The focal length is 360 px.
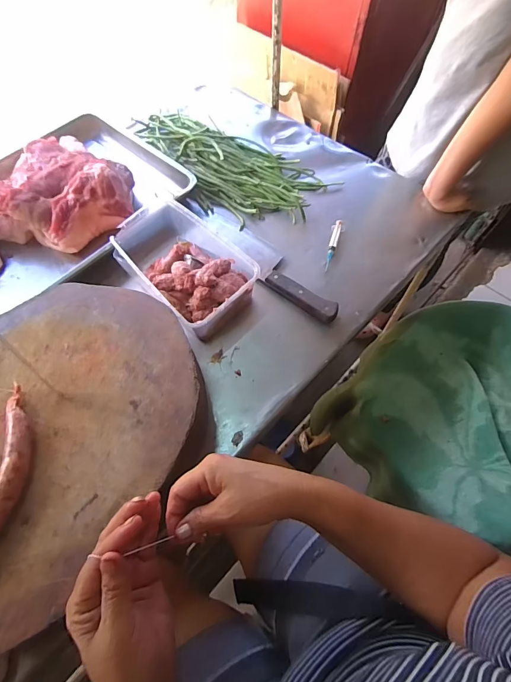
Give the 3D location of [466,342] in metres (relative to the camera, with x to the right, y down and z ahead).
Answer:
(0.454, 0.003, 0.778)

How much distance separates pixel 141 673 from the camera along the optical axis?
26.0cm

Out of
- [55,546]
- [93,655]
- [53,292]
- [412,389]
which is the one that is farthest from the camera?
[412,389]

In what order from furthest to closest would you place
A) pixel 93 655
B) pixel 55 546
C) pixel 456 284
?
pixel 456 284 → pixel 55 546 → pixel 93 655

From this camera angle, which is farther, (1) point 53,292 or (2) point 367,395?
(2) point 367,395

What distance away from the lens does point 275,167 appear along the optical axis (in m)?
0.784

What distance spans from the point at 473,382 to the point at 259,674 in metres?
0.595

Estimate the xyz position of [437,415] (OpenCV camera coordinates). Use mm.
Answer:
(341, 140, 679)

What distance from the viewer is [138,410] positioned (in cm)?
46.2

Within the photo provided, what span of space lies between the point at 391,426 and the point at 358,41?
1.337 metres

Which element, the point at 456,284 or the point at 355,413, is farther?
the point at 456,284

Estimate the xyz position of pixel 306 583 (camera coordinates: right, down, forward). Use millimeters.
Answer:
(64, 302, 452)

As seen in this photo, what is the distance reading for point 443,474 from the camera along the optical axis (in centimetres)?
62.3

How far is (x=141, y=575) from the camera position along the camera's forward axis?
0.315 m

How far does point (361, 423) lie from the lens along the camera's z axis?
2.351ft

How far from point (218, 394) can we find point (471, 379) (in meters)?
0.504

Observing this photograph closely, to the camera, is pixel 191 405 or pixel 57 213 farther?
pixel 57 213

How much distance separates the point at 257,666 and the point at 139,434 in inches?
12.82

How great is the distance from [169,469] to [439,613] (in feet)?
1.001

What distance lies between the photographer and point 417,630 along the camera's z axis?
37.2 centimetres

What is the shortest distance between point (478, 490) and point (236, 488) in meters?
0.491

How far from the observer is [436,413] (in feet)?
2.229

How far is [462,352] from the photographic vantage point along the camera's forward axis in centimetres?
77.1
